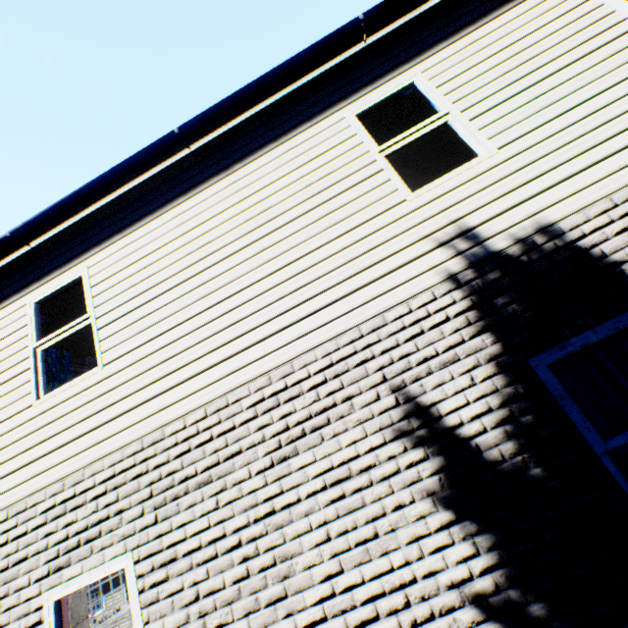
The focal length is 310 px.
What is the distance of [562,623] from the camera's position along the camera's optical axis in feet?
6.89

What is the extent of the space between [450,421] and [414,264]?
1.49 m

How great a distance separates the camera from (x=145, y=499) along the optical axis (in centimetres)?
310

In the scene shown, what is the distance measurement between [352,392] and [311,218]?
6.61 feet

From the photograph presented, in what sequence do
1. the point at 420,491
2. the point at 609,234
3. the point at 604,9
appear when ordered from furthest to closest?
the point at 604,9, the point at 609,234, the point at 420,491

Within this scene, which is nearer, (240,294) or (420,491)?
(420,491)

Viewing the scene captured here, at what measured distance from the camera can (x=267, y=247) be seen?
12.0 feet

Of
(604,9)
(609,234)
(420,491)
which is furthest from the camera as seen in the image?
(604,9)

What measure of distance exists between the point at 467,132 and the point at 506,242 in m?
1.44

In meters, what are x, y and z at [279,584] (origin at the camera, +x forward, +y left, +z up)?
(2.59, 0.29, -2.23)

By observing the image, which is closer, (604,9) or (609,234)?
(609,234)

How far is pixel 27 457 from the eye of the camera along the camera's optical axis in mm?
3613

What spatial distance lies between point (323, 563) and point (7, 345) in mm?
4840

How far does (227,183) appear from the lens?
4.15 metres

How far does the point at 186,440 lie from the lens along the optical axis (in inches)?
125

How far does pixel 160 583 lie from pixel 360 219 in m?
4.00

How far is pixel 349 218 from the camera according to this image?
3500mm

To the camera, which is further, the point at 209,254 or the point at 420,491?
the point at 209,254

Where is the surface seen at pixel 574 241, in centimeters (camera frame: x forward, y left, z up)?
(282, -234, 65)

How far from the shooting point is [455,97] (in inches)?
143

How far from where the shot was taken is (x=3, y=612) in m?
3.12

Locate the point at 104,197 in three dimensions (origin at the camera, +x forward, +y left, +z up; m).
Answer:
(4.34, 2.90, 1.61)

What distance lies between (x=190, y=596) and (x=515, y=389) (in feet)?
10.8
